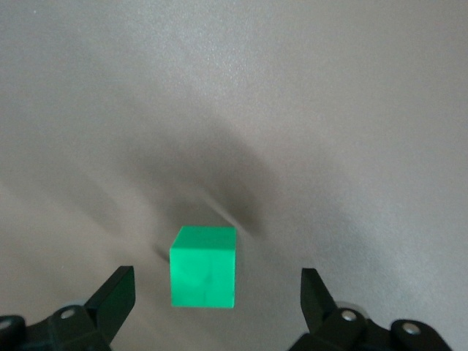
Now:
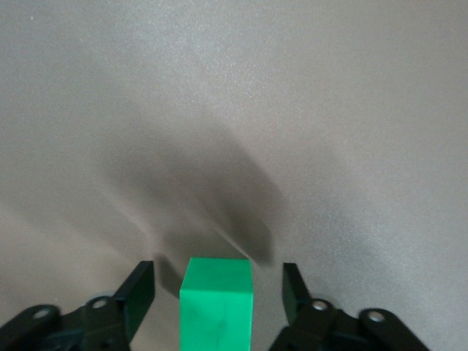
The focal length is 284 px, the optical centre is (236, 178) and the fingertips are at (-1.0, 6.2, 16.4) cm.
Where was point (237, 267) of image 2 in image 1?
[224, 232]
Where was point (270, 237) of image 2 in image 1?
[262, 214]
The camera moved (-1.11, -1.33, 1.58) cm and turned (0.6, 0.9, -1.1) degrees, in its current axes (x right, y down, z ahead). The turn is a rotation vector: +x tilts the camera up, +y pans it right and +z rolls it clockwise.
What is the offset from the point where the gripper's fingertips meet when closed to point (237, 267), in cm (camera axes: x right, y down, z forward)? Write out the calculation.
Match in image 1: (224, 232)
Lens distortion: small
With the camera's turn undone = (224, 232) rotated by (-0.6, -0.9, 1.1) degrees = (218, 235)
Disparity in y = 235 − 267 = -32 px
Pixels from centre = 235 − 178 = 57 px
Depth = (focal length × move down − pixels from centre × move ahead) ÷ disparity = (284 × (-1.33) − 57 × 1.58) ÷ (-32) = (-377.72 − 90.06) ÷ (-32) = -467.78 ÷ (-32) = 14.6 cm
Right of the camera = (x − centre x) × depth ÷ focal length = (237 − 236) × 14.6 ÷ 284 = 0.1 cm
Down from the camera = (y − centre y) × depth ÷ focal length = (267 − 178) × 14.6 ÷ 284 = 4.6 cm
From the fingertips = (right, down, depth) − fingertips = (0.1, 4.6, 14.6) − (-1.0, 6.2, 16.4) = (1.1, -1.6, -1.8) cm
Would closing now pinch that exact spot? maybe
